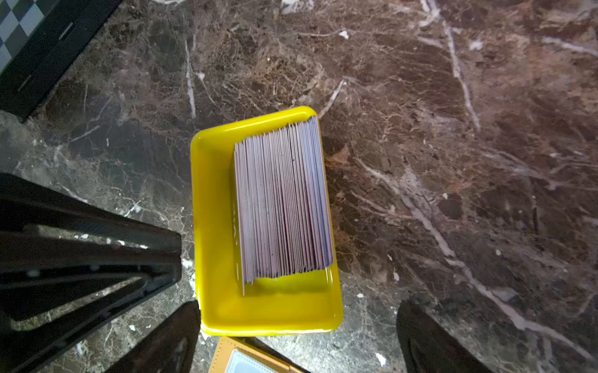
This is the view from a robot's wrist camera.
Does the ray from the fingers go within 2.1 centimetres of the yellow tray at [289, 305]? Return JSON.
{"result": false}
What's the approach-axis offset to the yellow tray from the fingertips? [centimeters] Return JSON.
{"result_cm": 3.8}
